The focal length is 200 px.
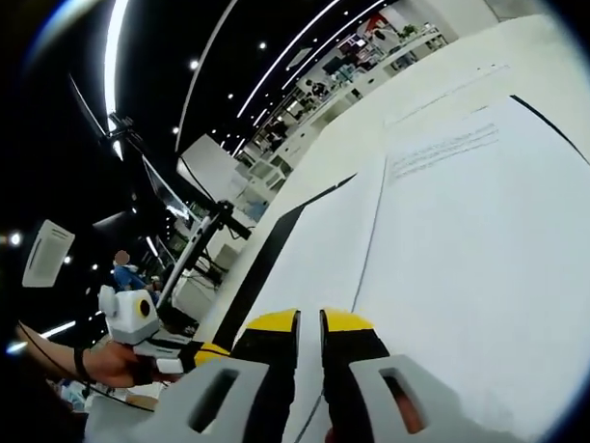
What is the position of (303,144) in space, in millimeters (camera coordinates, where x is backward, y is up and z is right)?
(-2531, 1008, 100)

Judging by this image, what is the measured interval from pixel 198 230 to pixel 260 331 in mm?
423

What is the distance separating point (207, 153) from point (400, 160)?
16.413ft

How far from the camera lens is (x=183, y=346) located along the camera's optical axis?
20.7cm

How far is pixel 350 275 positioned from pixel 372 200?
0.087 m

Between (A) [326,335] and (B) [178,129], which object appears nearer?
(A) [326,335]

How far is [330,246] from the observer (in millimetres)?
213

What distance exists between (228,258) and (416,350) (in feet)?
6.179

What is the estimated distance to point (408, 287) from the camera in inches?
4.09

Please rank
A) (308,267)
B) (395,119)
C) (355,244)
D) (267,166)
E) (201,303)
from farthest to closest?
(267,166) > (201,303) > (395,119) > (308,267) > (355,244)

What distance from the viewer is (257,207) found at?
407.9cm

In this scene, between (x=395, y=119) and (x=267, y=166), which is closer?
(x=395, y=119)

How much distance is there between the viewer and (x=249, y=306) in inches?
11.09

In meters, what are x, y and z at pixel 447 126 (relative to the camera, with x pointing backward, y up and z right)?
(-0.162, 0.107, 0.169)

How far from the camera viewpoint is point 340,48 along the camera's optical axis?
3362 millimetres

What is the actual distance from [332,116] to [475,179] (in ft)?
10.297

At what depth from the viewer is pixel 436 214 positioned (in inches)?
4.66

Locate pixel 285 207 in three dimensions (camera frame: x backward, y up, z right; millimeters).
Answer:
(-491, 35, -22)

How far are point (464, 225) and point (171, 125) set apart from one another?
4490mm

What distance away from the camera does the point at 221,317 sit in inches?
13.69

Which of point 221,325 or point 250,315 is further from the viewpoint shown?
point 221,325

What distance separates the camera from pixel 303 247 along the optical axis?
26.6 cm

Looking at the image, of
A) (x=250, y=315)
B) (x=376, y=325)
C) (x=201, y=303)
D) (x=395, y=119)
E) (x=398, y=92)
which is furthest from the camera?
(x=201, y=303)
